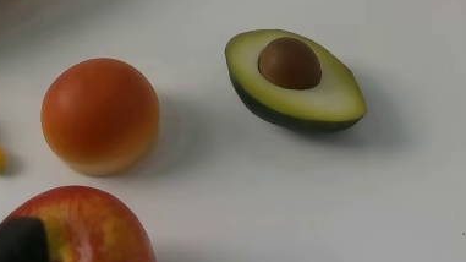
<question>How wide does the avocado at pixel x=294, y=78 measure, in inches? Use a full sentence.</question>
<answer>A grasp on the avocado at pixel x=294, y=78 requires a jaw opening of about 2.1 inches.</answer>
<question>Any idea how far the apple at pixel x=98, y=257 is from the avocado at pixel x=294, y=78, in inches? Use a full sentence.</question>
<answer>The estimated distance from the avocado at pixel x=294, y=78 to the apple at pixel x=98, y=257 is 6.0 inches.</answer>
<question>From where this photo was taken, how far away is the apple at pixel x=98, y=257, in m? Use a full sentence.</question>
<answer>The apple at pixel x=98, y=257 appears at a camera distance of 0.323 meters.</answer>
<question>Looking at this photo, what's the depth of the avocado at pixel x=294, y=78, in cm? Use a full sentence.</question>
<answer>The camera is separated from the avocado at pixel x=294, y=78 by 42.4 centimeters.</answer>
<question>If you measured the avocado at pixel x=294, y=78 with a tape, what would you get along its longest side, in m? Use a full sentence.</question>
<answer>The longest side of the avocado at pixel x=294, y=78 is approximately 0.084 meters.</answer>
